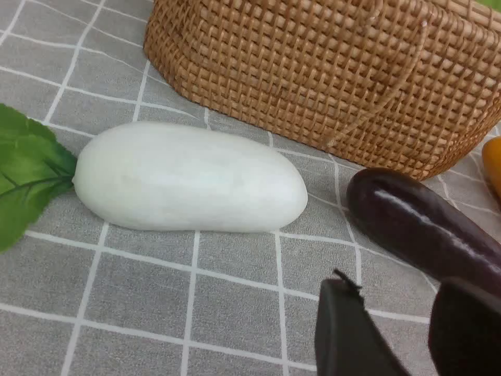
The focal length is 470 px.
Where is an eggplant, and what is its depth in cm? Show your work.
Position in the image: (402, 214)
Endpoints: (430, 275), (465, 216)
Size in the image = √((465 − 430)² + (275 − 216)²) = 69 px
True size ≈ 3.9 cm
Distance from the camera = focal length × true size ÷ size in the image = 470 × 3.9 ÷ 69 = 26.6 cm
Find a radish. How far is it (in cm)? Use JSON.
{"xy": [165, 176], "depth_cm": 21.7}
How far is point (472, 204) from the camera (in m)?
0.368
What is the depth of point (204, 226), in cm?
24.3
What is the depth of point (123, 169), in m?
0.211
